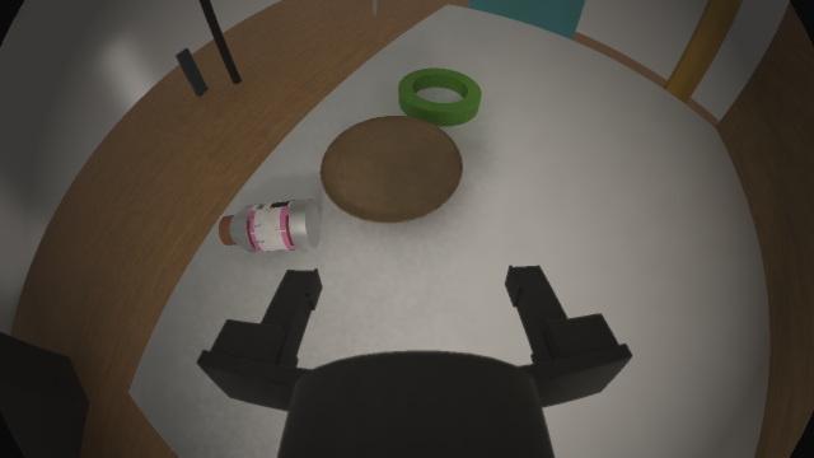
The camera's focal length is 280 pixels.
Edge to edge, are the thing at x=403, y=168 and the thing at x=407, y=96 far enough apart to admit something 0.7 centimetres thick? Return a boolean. True
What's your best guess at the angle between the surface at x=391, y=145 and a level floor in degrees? 0
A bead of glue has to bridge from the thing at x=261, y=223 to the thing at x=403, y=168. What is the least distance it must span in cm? 1.5
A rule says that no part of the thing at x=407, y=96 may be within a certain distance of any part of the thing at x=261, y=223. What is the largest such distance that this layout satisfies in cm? 17.3
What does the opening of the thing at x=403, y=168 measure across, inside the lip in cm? 15.0
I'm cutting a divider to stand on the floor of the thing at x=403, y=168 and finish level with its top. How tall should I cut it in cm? 1.1
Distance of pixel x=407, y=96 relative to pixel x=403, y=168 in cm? 11.1
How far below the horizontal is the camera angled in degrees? 62
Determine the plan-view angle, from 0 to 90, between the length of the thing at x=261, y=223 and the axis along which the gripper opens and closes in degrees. 4
